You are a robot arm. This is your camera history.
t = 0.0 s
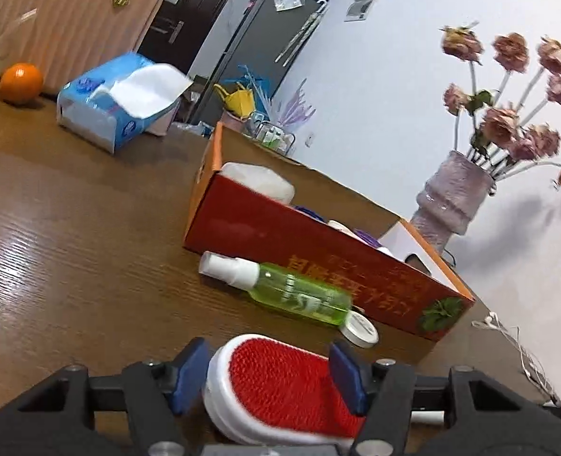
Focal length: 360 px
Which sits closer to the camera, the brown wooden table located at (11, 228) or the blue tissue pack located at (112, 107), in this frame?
The brown wooden table.
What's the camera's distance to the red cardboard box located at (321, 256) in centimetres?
30.5 centimetres.
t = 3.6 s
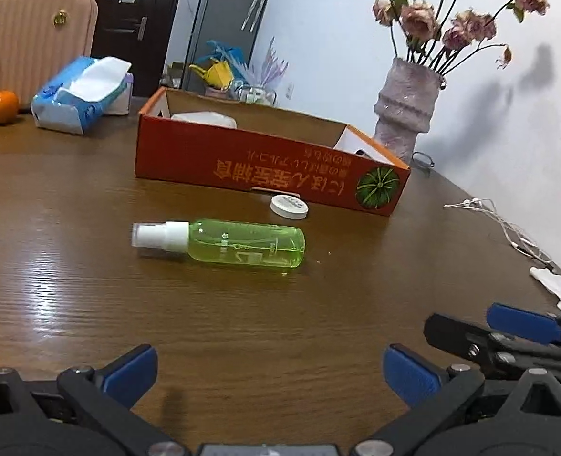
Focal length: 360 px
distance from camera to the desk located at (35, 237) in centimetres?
23.2 centimetres.
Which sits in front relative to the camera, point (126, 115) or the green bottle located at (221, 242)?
The green bottle located at (221, 242).
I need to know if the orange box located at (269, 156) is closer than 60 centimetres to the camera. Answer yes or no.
Yes.
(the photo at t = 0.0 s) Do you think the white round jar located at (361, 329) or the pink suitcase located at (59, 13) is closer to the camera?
The white round jar.
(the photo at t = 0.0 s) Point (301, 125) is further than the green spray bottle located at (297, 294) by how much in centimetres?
193.8 centimetres.
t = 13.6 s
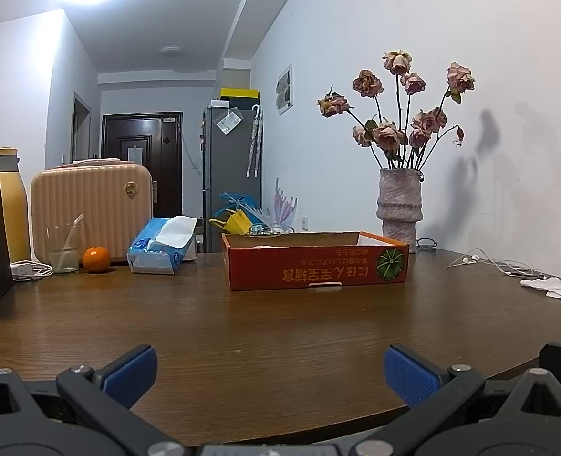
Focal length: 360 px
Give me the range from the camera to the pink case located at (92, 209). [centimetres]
74.1 centimetres.
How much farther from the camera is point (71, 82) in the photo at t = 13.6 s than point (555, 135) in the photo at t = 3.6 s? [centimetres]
247.6 centimetres.
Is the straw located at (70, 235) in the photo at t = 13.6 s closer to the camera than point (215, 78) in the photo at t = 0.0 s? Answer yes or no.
Yes.
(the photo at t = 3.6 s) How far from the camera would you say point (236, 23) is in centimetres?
274.8 centimetres.
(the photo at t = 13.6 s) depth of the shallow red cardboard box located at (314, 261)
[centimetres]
58.8 centimetres.
